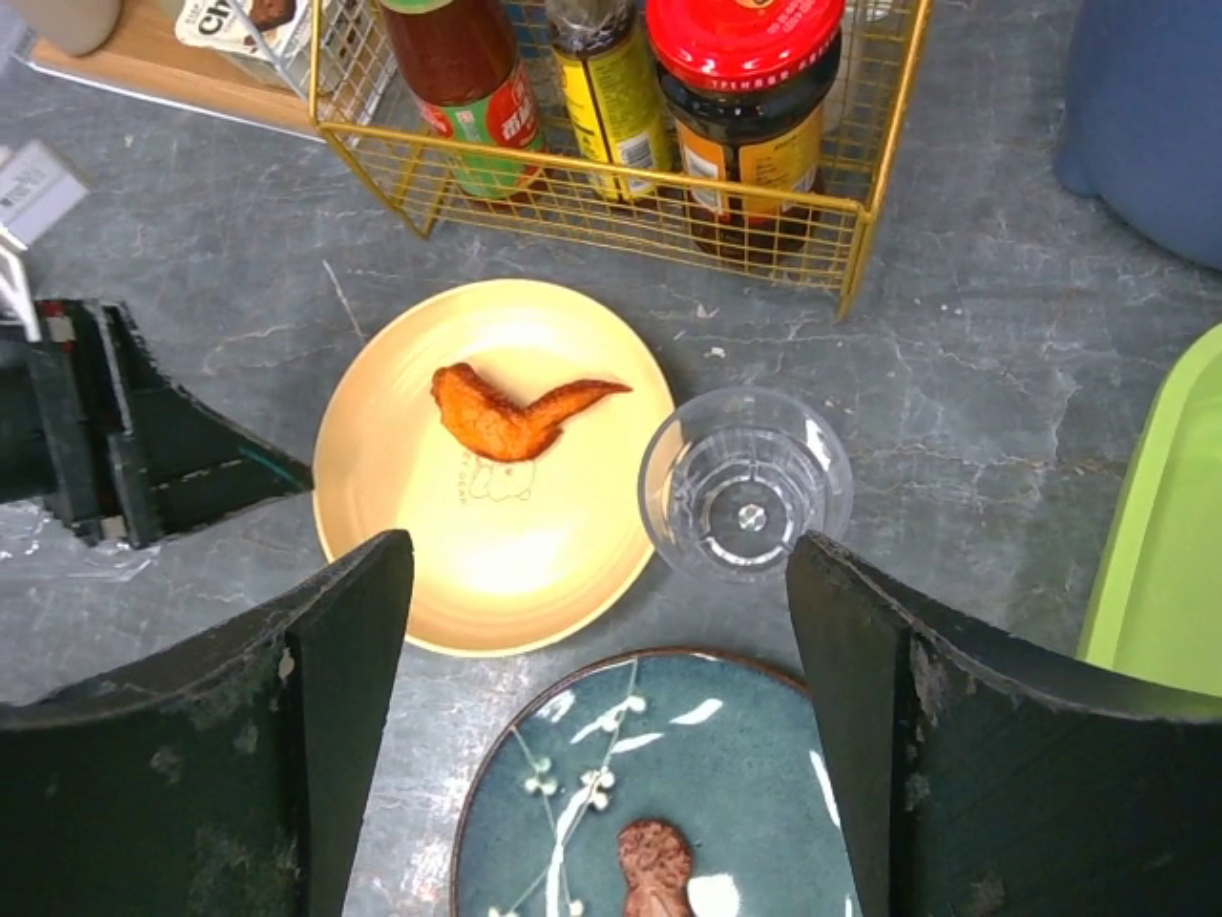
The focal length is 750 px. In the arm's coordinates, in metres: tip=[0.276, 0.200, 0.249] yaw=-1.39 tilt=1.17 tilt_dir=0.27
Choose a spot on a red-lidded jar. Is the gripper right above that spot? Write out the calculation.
Red-lidded jar: pixel (749, 67)
Spot straight below the gripper: (704, 620)
Error right in the image: about 0.039 m
Error up in the image: about 0.162 m
Image right, in the arm's axes = (cos(yaw), sin(yaw)) = (cos(-1.39), sin(-1.39)) = (0.180, -0.984)
Image up, in the arm's axes = (-sin(yaw), cos(yaw)) = (0.984, 0.180)
Move = error right * image right + error up * image up = 0.039 * (0.180, -0.984) + 0.162 * (0.984, 0.180) = (0.166, -0.009) m
Goal = tip + move = (0.276, 0.200) + (0.166, -0.009) = (0.442, 0.191) m
Distance to move = sqrt(0.166^2 + (-0.009)^2) = 0.166 m
Lined up (within 0.02 m)? 0.166 >= 0.02, so no
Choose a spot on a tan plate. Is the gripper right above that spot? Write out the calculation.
Tan plate: pixel (527, 549)
Spot straight below the gripper: (704, 620)
Error right in the image: about -0.090 m
Error up in the image: about 0.039 m
Image right, in the arm's axes = (cos(yaw), sin(yaw)) = (cos(-1.39), sin(-1.39)) = (0.180, -0.984)
Image up, in the arm's axes = (-sin(yaw), cos(yaw)) = (0.984, 0.180)
Move = error right * image right + error up * image up = -0.090 * (0.180, -0.984) + 0.039 * (0.984, 0.180) = (0.022, 0.096) m
Goal = tip + move = (0.276, 0.200) + (0.022, 0.096) = (0.298, 0.296) m
Distance to move = sqrt(0.022^2 + 0.096^2) = 0.098 m
Lined up (within 0.02 m)? 0.098 >= 0.02, so no
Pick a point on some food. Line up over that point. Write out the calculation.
Food: pixel (655, 854)
Spot straight below the gripper: (704, 620)
Error right in the image: about -0.026 m
Error up in the image: about -0.105 m
Image right, in the arm's axes = (cos(yaw), sin(yaw)) = (cos(-1.39), sin(-1.39)) = (0.180, -0.984)
Image up, in the arm's axes = (-sin(yaw), cos(yaw)) = (0.984, 0.180)
Move = error right * image right + error up * image up = -0.026 * (0.180, -0.984) + (-0.105) * (0.984, 0.180) = (-0.108, 0.007) m
Goal = tip + move = (0.276, 0.200) + (-0.108, 0.007) = (0.168, 0.207) m
Distance to move = sqrt((-0.108)^2 + 0.007^2) = 0.108 m
Lined up already (within 0.02 m)? 0.108 >= 0.02, so no
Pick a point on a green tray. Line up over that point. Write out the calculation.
Green tray: pixel (1156, 602)
Spot straight below the gripper: (704, 620)
Error right in the image: about 0.199 m
Error up in the image: about 0.000 m
Image right, in the arm's axes = (cos(yaw), sin(yaw)) = (cos(-1.39), sin(-1.39)) = (0.180, -0.984)
Image up, in the arm's axes = (-sin(yaw), cos(yaw)) = (0.984, 0.180)
Move = error right * image right + error up * image up = 0.199 * (0.180, -0.984) + 0.000 * (0.984, 0.180) = (0.036, -0.196) m
Goal = tip + move = (0.276, 0.200) + (0.036, -0.196) = (0.312, 0.004) m
Distance to move = sqrt(0.036^2 + (-0.196)^2) = 0.199 m
Lined up already (within 0.02 m)? 0.199 >= 0.02, so no
